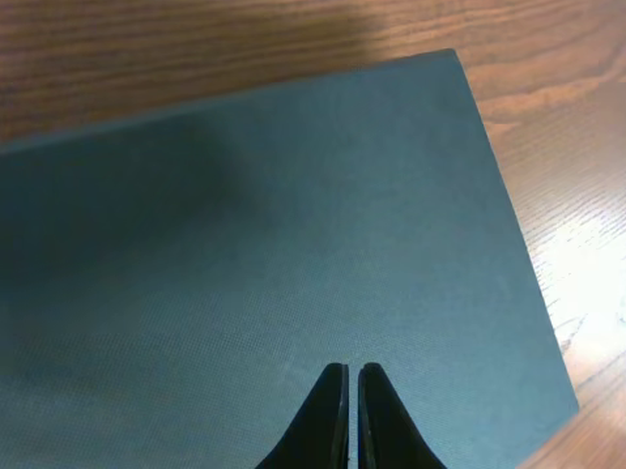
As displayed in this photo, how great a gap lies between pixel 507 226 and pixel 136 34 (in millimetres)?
201

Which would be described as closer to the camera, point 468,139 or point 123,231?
point 123,231

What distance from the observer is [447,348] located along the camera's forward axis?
0.588 ft

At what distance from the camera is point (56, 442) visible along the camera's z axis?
12.8cm

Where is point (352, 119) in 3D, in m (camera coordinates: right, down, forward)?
(0.015, -0.044, 0.162)

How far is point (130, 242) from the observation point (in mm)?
134

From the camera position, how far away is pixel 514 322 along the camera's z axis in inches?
7.60

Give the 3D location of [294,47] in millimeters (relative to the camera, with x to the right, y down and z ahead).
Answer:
(-10, -107, 244)

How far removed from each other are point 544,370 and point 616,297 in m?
0.25

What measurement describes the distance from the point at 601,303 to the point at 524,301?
0.25 metres

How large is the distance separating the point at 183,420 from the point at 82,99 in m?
0.15

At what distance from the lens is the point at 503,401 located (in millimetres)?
190

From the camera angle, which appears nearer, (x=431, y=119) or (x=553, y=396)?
(x=431, y=119)

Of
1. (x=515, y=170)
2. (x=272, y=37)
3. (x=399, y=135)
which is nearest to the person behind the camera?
(x=399, y=135)

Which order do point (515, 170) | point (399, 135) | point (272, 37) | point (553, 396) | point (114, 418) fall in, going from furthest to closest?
1. point (515, 170)
2. point (272, 37)
3. point (553, 396)
4. point (399, 135)
5. point (114, 418)

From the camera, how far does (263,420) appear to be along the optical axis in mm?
151

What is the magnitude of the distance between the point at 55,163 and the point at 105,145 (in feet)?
0.04

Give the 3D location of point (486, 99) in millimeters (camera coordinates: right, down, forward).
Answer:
(130, -101, 306)

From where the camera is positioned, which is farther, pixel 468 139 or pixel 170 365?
pixel 468 139

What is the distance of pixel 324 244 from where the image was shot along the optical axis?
159mm

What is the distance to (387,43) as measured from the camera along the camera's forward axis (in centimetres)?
26.9

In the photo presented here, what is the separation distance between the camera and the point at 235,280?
0.15 metres

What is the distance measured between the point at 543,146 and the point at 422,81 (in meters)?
0.21
